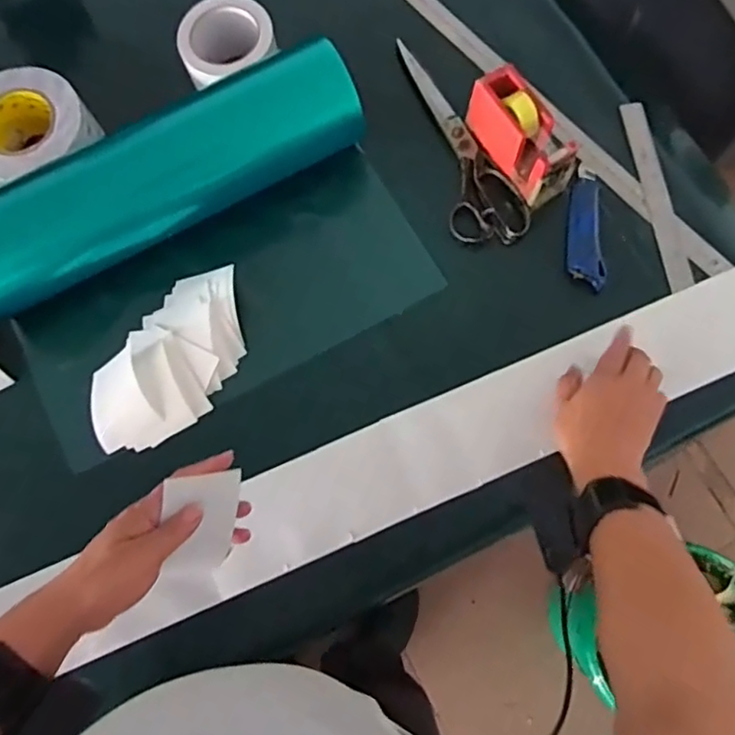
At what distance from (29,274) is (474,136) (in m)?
0.509

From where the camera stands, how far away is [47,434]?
0.671m

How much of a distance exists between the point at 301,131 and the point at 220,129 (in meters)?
0.083

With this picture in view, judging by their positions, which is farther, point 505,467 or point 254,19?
point 254,19

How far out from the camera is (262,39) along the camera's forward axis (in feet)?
2.258

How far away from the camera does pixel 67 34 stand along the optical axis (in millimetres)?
774

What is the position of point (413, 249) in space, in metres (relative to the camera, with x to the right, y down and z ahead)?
(0.053, -0.137, 0.713)

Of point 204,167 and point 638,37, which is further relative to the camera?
point 638,37

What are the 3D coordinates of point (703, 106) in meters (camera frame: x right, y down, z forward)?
(0.702, -0.544, 1.281)

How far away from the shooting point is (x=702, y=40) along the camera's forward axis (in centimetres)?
122.9

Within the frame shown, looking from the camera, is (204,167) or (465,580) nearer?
(204,167)

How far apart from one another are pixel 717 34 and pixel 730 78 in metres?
0.087

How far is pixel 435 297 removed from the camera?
0.689 m

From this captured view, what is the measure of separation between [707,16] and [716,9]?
0.085ft

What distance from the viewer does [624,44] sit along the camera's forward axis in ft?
4.683

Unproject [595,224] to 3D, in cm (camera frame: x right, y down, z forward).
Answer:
(25.2, -15.8, 68.0)

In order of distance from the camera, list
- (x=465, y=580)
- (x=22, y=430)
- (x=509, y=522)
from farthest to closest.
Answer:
(x=465, y=580) > (x=22, y=430) > (x=509, y=522)

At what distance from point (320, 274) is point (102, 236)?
0.240 meters

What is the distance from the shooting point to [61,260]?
0.643m

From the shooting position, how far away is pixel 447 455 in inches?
24.84

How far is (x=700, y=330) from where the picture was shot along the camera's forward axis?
2.129 feet

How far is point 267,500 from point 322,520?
0.199ft

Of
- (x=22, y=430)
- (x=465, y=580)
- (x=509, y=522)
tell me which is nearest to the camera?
(x=509, y=522)
